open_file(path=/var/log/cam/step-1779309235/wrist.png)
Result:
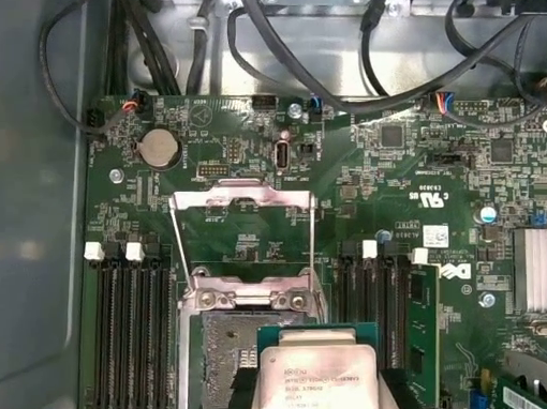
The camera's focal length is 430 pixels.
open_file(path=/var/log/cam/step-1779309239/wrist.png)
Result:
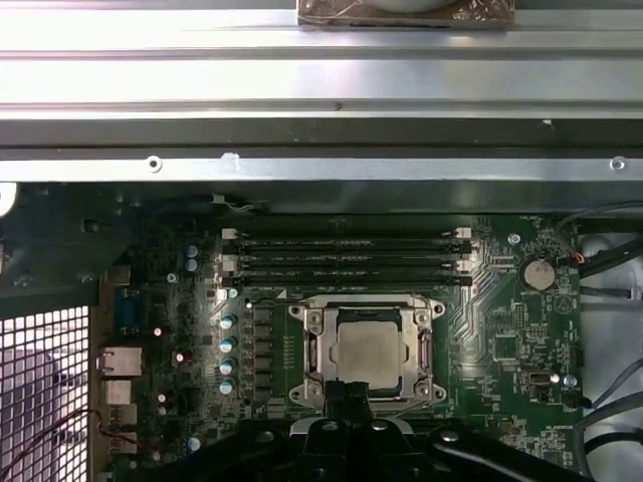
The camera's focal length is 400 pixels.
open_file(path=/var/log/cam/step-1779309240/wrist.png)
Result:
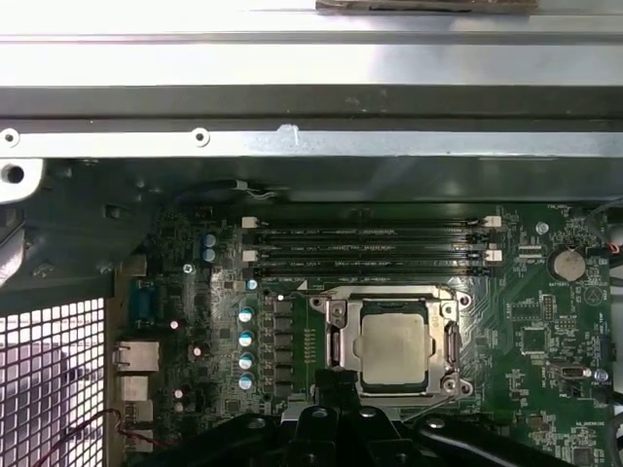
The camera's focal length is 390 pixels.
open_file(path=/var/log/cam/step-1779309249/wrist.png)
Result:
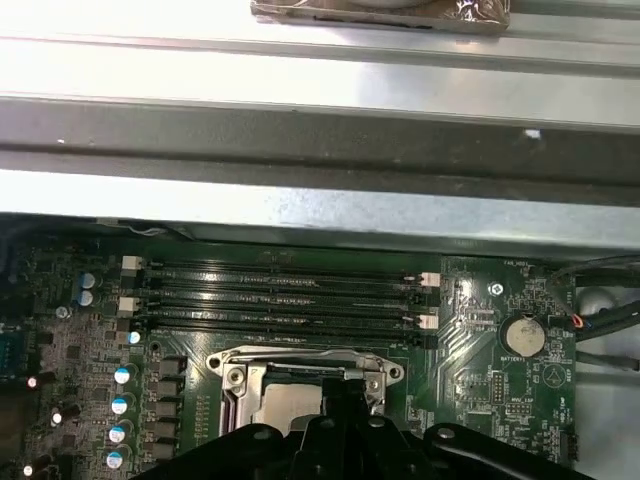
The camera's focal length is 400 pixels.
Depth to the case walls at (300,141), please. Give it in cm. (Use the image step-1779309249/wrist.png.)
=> The range from the camera to the case walls at (300,141) is 6.5 cm.
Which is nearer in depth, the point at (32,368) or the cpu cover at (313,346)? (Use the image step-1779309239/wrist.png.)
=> Looking at the point at (32,368) and the cpu cover at (313,346), what sits nearer the lens is the point at (32,368).
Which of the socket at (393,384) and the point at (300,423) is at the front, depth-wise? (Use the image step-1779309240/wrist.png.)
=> Comparing the socket at (393,384) and the point at (300,423), the smaller distance from the camera belongs to the point at (300,423).
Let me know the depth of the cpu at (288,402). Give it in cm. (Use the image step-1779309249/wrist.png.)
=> The cpu at (288,402) appears at a camera distance of 19.8 cm.
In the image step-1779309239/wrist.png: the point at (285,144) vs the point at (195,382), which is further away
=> For the point at (285,144) versus the point at (195,382), the deeper object is the point at (195,382).
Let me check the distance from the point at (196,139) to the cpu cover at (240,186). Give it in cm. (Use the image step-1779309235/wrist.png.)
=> The distance of the point at (196,139) from the cpu cover at (240,186) is about 3.6 cm.
